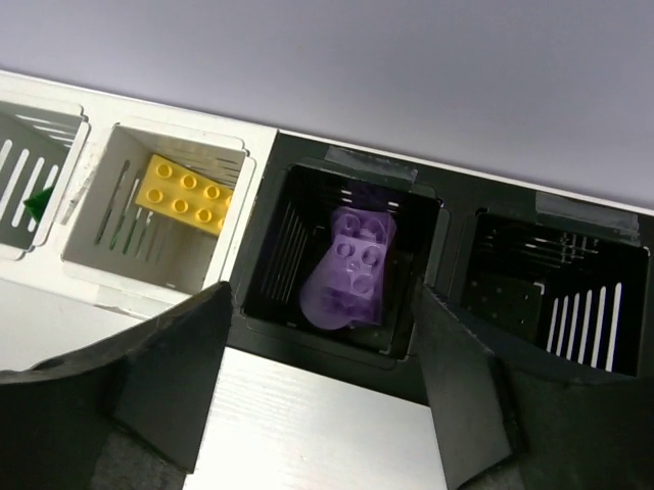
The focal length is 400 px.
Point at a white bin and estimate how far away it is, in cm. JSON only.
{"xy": [252, 174], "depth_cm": 19.7}
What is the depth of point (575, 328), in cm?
22.2
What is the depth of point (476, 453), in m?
0.084
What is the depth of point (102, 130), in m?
0.209
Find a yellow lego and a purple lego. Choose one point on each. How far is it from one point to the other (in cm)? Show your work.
Yellow lego: at (185, 193), depth ≈ 24.6 cm
Purple lego: at (353, 267), depth ≈ 22.2 cm
Difference across the image ≈ 11.1 cm
Depth difference = 24.6 - 22.2 = 2.4 cm
Straight-line distance = sqrt(difference across the image^2 + depth difference^2) = sqrt(11.1^2 + 2.4^2) = 11.4 cm
